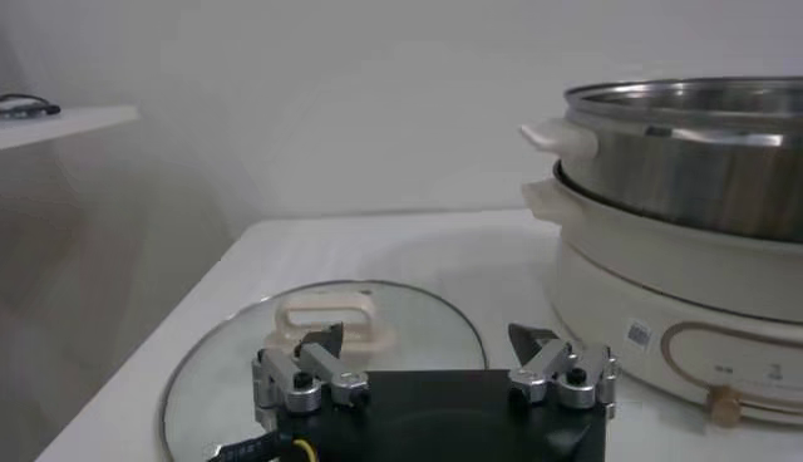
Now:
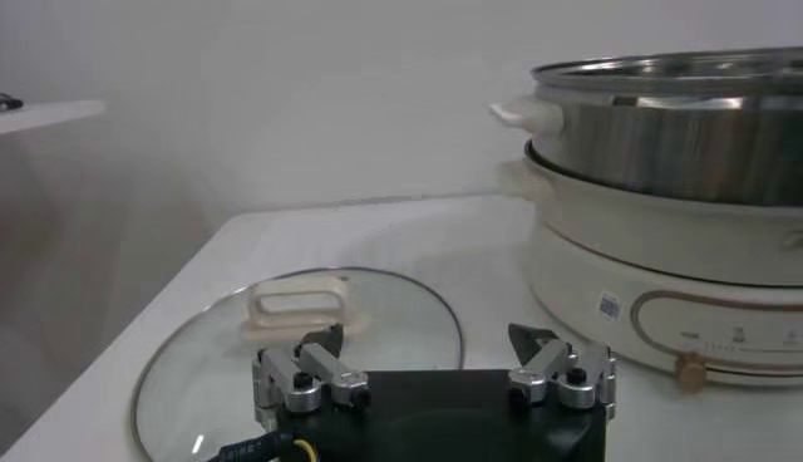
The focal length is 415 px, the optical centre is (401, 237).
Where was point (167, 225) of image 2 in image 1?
[190, 230]
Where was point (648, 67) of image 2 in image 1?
[681, 90]
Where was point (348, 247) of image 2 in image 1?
[369, 260]
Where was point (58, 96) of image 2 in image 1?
[92, 102]
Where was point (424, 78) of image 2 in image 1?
[449, 92]
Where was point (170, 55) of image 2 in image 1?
[200, 65]
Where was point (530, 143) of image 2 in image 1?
[559, 165]
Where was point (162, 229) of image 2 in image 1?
[185, 233]
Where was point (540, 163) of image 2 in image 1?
[569, 186]
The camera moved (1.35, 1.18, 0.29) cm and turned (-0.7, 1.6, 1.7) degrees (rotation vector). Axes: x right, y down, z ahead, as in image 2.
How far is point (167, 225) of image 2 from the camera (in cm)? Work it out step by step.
Same point in image 1: (190, 230)
Lens distortion: small
Without the rotation = (190, 230) rotated by (0.7, -1.6, -1.7) degrees = (175, 231)
Parallax in x = 175 - 167 = 8 px, too small to triangulate
Estimated depth ≈ 74.9 cm
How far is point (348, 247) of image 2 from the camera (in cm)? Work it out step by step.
Same point in image 1: (369, 260)
Lens distortion: small
Without the rotation = (369, 260) rotated by (0.7, -1.6, -1.7) degrees = (358, 256)
Parallax in x = 358 - 348 = 10 px
Pixels from centre = 358 - 401 = -43 px
Depth = (focal length × move right - pixels from centre × move ahead) / parallax = (415 × 1.35 - (-43) × 0.29) / 10 = (560.25 - (-12.47)) / 10 = 572.72 / 10 = 57.3 cm
